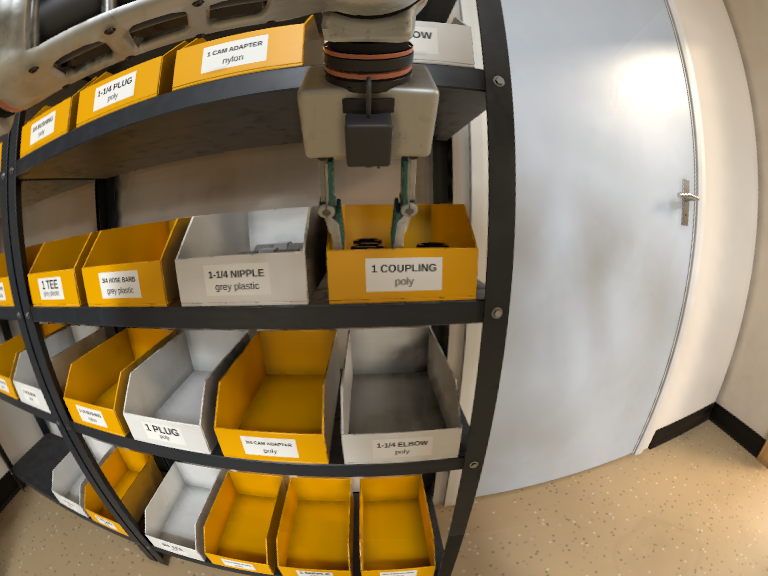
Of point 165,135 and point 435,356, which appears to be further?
point 435,356

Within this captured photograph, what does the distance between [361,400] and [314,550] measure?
48.0 cm

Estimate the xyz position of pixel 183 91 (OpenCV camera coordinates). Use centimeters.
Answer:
(-24.0, -23.5, 28.0)

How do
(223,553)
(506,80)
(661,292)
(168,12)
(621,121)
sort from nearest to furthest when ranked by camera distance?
(168,12) < (506,80) < (223,553) < (621,121) < (661,292)

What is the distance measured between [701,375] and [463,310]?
1.425m

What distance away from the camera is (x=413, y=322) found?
1.200 ft

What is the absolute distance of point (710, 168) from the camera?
0.640 m

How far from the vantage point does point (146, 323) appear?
35.0 centimetres

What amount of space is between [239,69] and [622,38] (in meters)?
1.015

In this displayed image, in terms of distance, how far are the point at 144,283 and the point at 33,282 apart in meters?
0.309

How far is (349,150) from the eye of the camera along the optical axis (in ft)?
0.664

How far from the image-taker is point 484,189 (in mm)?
633

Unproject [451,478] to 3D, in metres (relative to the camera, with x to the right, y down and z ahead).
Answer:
(0.205, 0.578, 0.839)

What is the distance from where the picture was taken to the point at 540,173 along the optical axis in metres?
0.643

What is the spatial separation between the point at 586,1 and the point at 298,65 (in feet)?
2.961

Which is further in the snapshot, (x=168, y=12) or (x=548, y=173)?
(x=548, y=173)

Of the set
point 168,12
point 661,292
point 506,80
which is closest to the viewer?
point 168,12

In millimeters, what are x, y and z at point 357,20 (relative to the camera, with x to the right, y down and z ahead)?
(-16, -167, 150)

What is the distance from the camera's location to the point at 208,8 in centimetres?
9.8

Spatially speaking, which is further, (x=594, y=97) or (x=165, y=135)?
(x=594, y=97)

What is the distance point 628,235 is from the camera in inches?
27.16

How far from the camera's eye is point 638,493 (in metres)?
0.731

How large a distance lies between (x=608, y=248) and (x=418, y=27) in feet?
2.359
